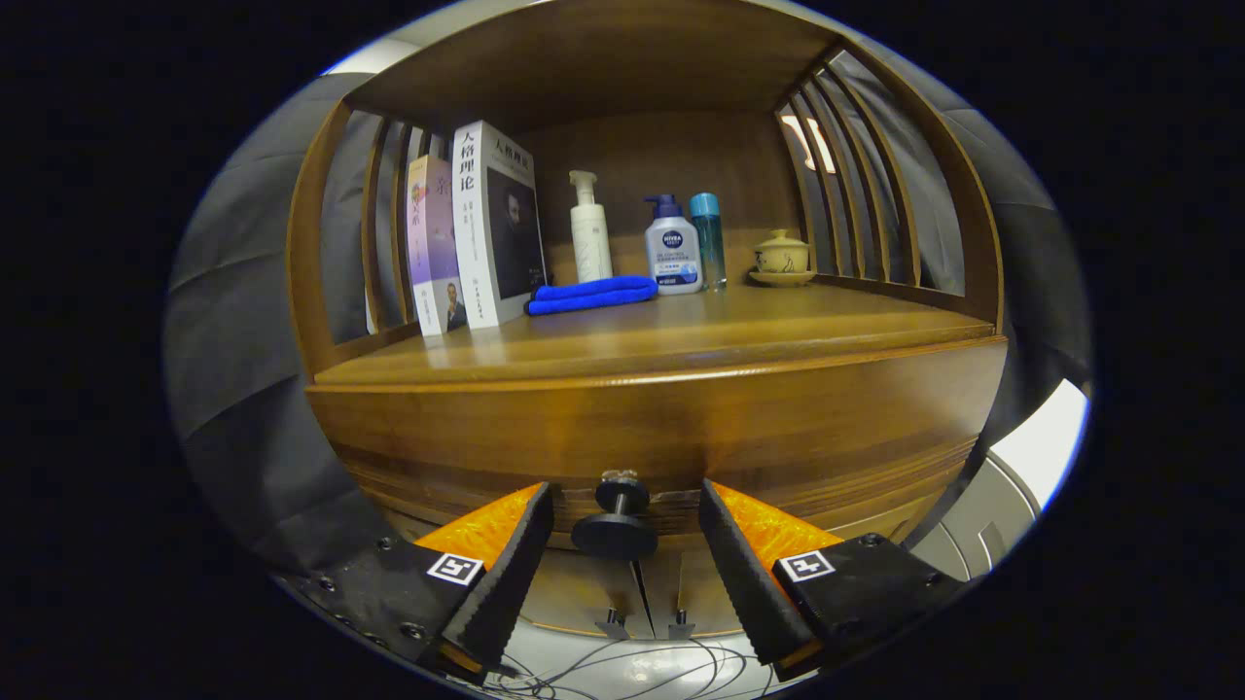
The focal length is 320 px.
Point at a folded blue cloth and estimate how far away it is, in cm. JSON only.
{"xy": [593, 294], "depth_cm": 31.5}
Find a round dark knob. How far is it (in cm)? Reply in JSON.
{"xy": [615, 525], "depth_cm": 10.8}
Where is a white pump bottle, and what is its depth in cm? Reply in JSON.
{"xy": [589, 228], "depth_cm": 34.6}
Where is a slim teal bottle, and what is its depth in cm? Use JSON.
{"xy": [708, 238], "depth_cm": 34.8}
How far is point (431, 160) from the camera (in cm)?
22.6
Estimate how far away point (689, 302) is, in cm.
28.3
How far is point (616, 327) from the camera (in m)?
0.205
